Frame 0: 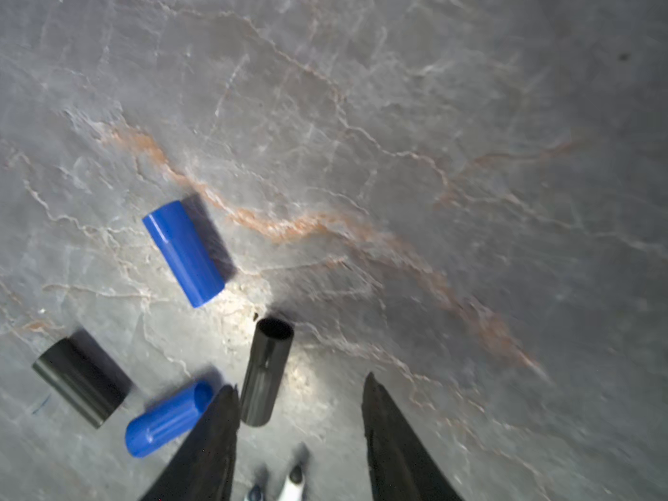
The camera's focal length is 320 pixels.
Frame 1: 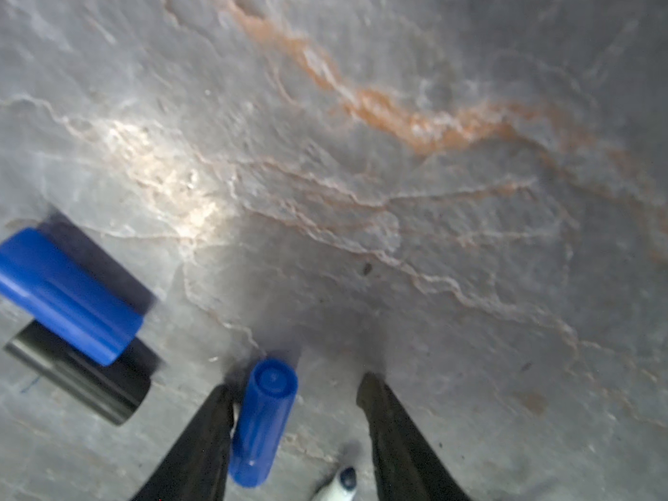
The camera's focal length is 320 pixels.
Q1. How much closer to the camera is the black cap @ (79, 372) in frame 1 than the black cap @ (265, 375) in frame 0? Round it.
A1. 0.03 meters.

